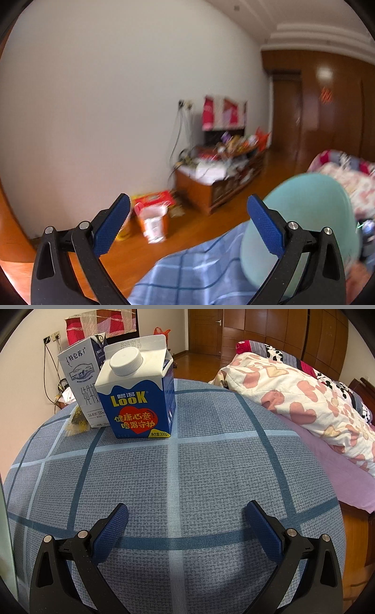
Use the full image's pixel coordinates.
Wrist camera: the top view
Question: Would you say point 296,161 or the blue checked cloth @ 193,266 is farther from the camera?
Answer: point 296,161

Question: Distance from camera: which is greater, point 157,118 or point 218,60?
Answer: point 218,60

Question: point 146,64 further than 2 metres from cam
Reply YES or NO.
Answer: NO.

